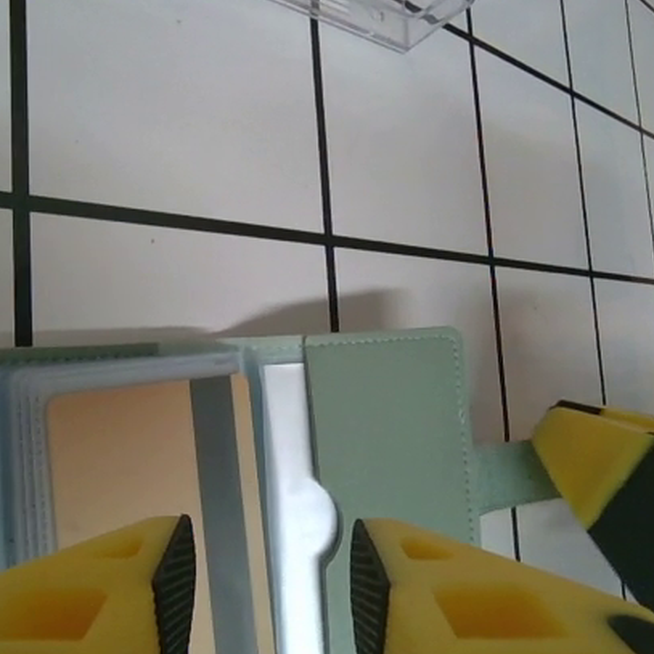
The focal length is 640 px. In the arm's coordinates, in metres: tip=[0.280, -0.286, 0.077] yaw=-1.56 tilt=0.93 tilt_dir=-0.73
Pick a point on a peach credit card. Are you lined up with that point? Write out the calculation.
Peach credit card: pixel (150, 449)
Going straight down, the gripper lands at: (92, 508)
Error right in the picture ≈ 0.014 m
Error up in the picture ≈ 0.012 m
Picture right, in the arm's axes = (cos(yaw), sin(yaw)) = (cos(-1.56), sin(-1.56)) = (0.011, -1.000)
Picture up, in the arm's axes = (-sin(yaw), cos(yaw)) = (1.000, 0.011)
Move = error right · picture right + error up · picture up = 0.014 · (0.011, -1.000) + 0.012 · (1.000, 0.011) = (0.012, -0.014) m
New position = tip + move = (0.280, -0.286) + (0.012, -0.014) = (0.292, -0.300) m
Distance to move = √(0.012² + (-0.014)²) = 0.018 m
Lined up (within 0.02 m)? 0.018 < 0.02, so yes
